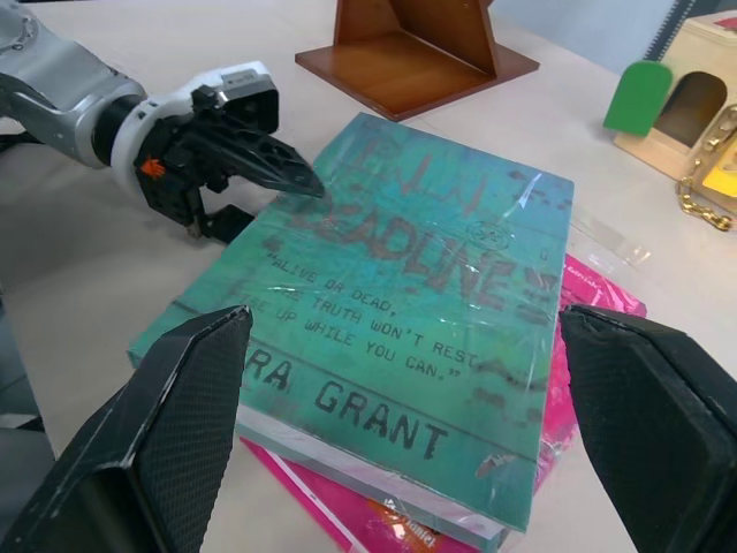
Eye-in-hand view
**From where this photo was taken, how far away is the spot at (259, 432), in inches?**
7.1

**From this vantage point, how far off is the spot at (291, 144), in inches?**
14.7

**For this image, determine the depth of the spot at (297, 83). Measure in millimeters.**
460

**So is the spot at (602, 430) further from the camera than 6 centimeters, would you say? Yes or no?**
yes

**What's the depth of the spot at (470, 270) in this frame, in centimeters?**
23.0

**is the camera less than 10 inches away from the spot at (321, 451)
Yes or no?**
yes

